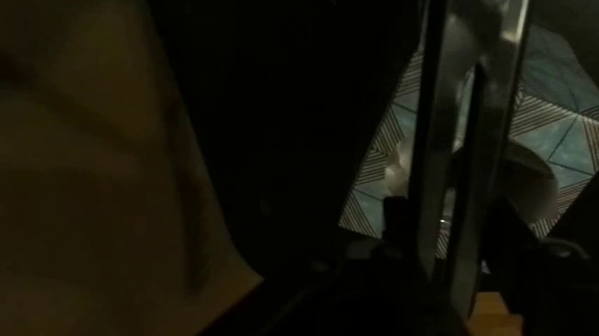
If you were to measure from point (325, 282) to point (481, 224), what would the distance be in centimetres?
7.2

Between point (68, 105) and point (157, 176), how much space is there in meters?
0.095

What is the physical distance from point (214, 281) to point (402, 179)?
0.244m

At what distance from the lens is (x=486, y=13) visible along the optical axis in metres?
0.132

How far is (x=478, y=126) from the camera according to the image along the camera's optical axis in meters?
0.146

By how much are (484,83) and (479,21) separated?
0.058 feet

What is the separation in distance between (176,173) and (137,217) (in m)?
0.061

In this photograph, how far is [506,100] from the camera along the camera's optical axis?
0.143 m

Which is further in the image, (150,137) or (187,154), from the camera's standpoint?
(187,154)

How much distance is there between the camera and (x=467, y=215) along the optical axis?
16.0cm

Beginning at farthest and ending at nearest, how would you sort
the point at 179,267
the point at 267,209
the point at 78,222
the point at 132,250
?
the point at 267,209 → the point at 179,267 → the point at 132,250 → the point at 78,222

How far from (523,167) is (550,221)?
0.162ft

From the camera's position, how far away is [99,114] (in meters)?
0.318

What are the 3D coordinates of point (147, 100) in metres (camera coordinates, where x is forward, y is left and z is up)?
(0.369, 0.104, 0.047)

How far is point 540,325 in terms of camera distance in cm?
11.5

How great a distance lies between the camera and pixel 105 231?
31.6cm

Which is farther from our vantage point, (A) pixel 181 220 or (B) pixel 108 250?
(A) pixel 181 220

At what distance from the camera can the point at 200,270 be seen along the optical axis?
0.426 metres

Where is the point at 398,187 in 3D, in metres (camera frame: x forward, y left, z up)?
(0.264, -0.052, -0.010)

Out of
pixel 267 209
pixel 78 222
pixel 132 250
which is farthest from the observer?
pixel 267 209

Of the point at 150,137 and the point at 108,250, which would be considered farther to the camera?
the point at 150,137

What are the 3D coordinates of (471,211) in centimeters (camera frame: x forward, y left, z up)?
(15.9, -5.5, -1.4)

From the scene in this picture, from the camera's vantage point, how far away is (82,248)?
295 millimetres
